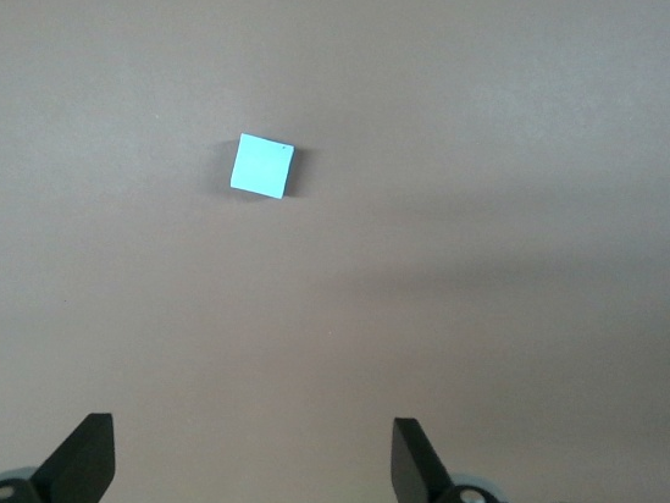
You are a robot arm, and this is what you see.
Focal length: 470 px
Tell me how far into the scene the blue block sits, measured from the camera. Tell me briefly. The camera is 52.0cm from the blue block.
image from the wrist: is it up or down to get on the blue block
Tell me briefly. Up.
